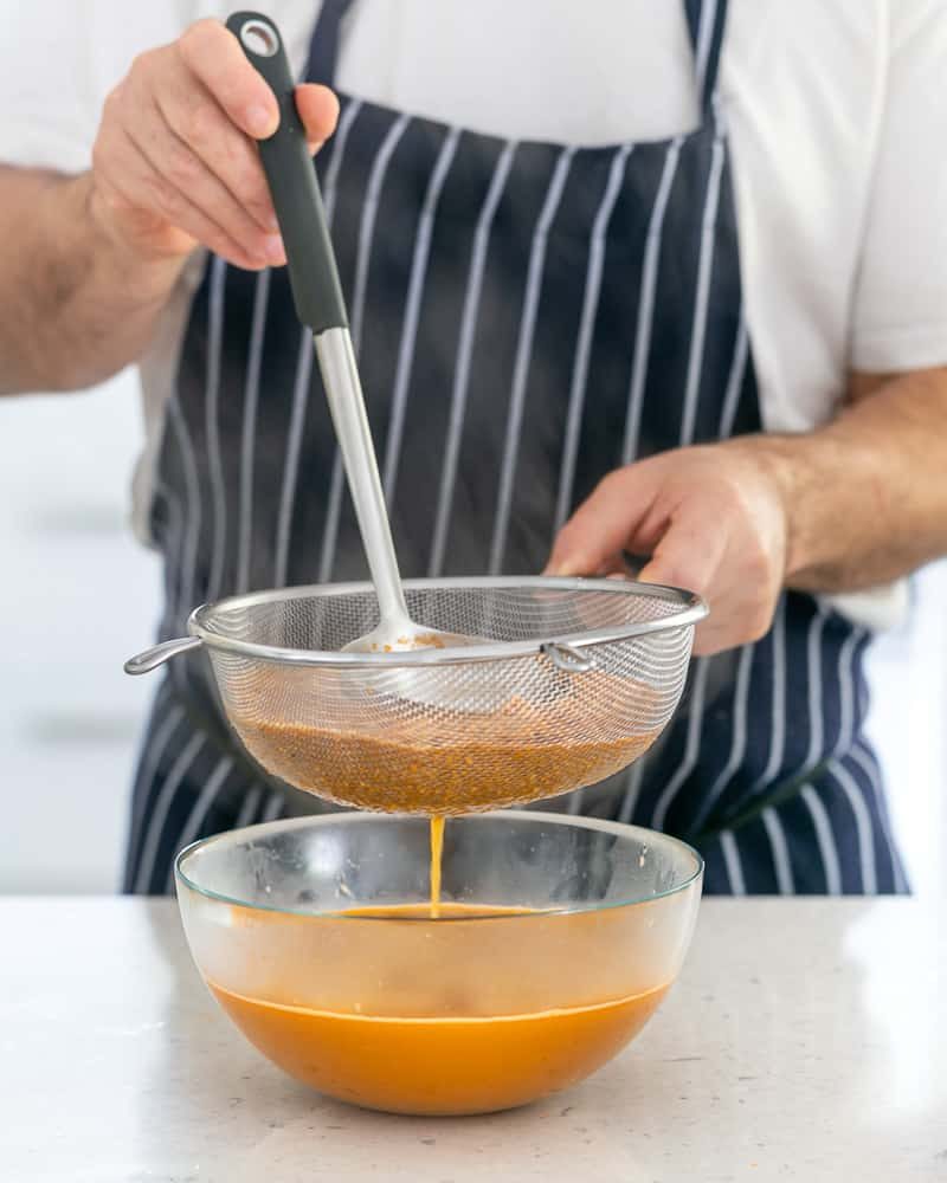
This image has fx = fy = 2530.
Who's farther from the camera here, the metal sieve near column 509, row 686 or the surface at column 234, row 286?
The surface at column 234, row 286 is deeper.
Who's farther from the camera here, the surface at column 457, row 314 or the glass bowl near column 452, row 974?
The surface at column 457, row 314 is deeper.
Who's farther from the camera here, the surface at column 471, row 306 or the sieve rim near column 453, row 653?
The surface at column 471, row 306 is deeper.
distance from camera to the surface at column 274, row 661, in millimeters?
I'd estimate 1029 mm.
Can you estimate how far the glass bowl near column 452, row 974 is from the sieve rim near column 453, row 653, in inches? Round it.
Estimated: 5 in.
